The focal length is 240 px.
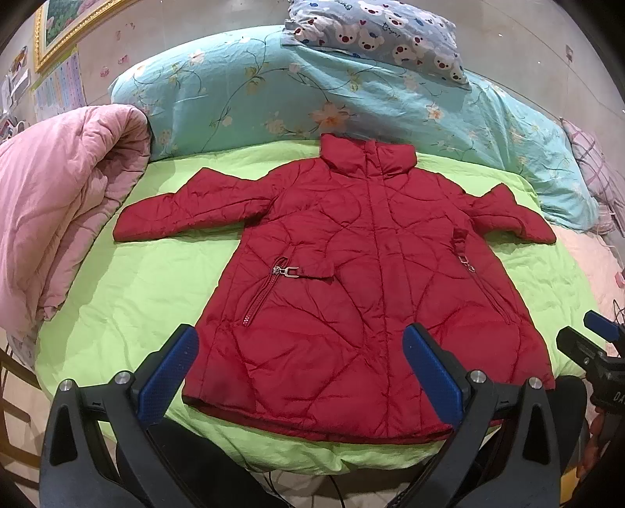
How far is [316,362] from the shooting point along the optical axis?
0.259m

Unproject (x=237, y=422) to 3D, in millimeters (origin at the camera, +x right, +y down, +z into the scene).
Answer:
(-76, 200, 231)

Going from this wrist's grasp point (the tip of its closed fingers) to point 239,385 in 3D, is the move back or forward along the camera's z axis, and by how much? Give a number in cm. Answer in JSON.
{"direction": "forward", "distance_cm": 10.0}

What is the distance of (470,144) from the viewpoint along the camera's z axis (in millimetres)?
599

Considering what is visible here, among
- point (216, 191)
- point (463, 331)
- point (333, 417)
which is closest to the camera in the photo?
point (333, 417)

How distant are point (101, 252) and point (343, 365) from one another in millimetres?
583

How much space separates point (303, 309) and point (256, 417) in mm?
158

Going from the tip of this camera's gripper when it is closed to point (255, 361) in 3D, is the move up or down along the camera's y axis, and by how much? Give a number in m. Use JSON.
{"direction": "down", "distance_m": 0.089}

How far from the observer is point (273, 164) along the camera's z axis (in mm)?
619

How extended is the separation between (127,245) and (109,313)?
182 millimetres

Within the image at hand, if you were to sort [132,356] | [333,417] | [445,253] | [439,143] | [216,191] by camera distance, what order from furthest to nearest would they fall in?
[439,143] > [216,191] > [445,253] > [132,356] > [333,417]

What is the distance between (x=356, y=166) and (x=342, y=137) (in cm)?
13.3

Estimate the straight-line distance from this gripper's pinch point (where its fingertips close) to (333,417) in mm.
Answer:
168

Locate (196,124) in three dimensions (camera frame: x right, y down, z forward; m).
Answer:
(-0.306, -0.380, 0.580)

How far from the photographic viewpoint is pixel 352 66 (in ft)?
1.586

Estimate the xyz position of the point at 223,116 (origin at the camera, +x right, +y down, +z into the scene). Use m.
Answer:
(-0.220, -0.391, 0.571)

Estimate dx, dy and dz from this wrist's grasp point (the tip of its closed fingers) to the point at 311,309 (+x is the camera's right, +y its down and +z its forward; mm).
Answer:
(14, 39, 193)

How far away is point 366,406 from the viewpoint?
220 millimetres

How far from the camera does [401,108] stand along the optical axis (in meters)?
0.550

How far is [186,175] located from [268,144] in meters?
0.249

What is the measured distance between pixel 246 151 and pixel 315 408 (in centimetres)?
64.4

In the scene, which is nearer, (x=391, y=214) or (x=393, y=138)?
(x=391, y=214)

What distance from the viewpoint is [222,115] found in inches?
22.47

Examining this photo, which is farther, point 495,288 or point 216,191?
point 216,191

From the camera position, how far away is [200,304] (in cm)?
36.1

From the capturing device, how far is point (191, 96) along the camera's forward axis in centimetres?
51.5

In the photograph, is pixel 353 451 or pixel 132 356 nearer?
pixel 353 451
